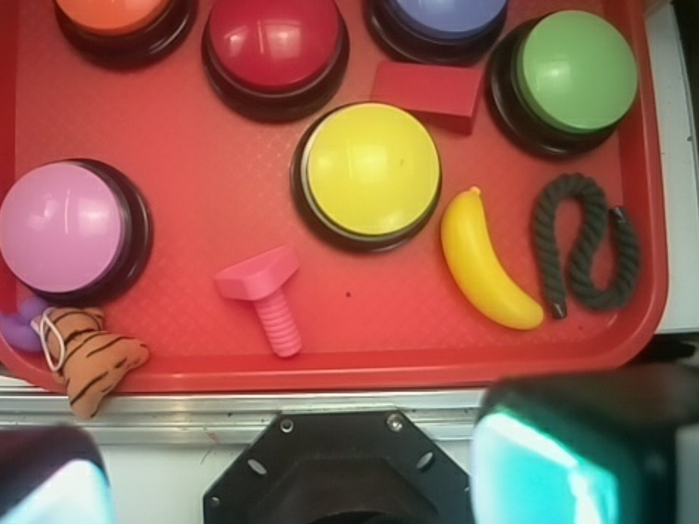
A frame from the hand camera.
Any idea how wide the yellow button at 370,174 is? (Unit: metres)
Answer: 0.079
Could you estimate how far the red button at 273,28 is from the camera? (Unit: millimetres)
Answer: 257
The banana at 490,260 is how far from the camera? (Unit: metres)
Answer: 0.279
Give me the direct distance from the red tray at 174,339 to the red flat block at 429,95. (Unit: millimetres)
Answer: 206
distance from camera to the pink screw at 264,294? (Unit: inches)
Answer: 10.6
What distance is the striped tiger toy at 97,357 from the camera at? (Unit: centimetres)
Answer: 26.3
